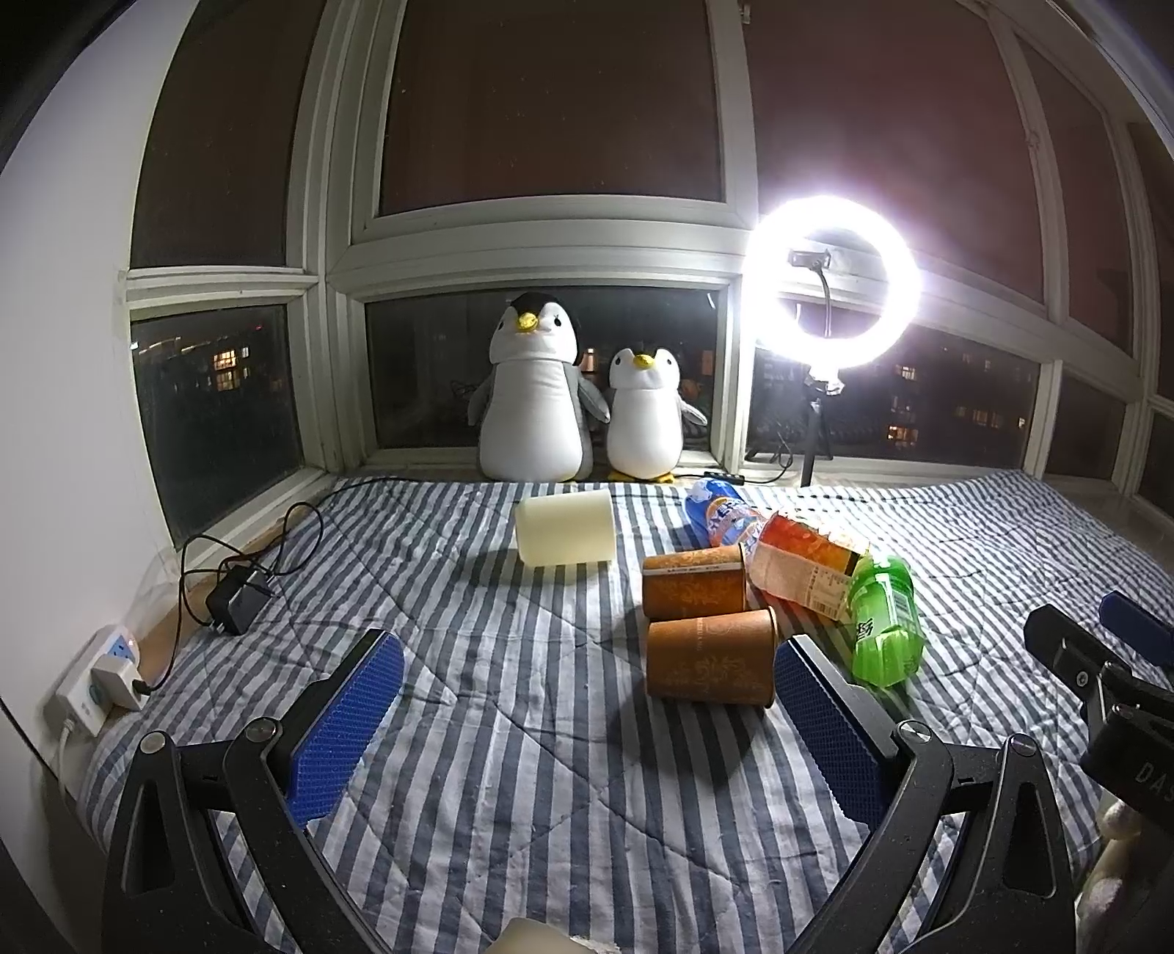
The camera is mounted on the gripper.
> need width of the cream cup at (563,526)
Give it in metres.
Approx. 0.101 metres
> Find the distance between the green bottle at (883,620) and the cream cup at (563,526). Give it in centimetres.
Approx. 31.1 centimetres
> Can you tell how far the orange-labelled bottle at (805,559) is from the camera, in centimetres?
Approx. 36.9 centimetres
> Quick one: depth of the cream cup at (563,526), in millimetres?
Approx. 455 millimetres
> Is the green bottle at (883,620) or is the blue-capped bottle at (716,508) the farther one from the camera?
The blue-capped bottle
